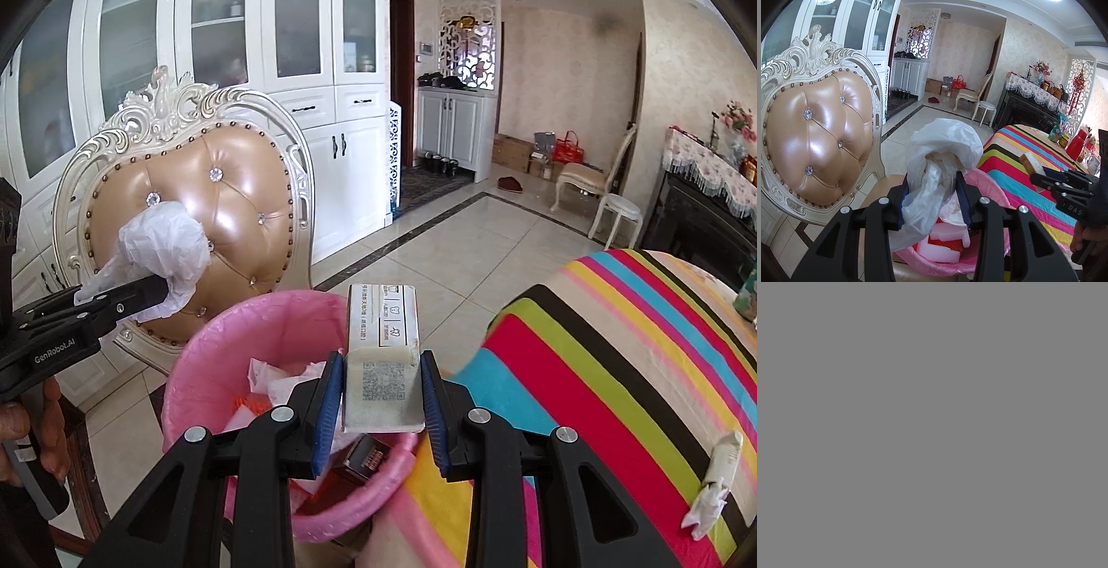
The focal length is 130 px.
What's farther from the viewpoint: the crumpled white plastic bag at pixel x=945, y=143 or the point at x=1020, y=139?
point at x=1020, y=139

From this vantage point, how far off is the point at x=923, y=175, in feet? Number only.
0.3

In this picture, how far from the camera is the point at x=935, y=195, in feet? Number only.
0.3

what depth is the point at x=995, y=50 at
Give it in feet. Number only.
9.0

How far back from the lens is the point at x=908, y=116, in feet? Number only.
7.6

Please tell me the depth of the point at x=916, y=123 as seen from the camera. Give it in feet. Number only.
7.0

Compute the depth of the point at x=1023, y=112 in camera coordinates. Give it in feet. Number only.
7.0

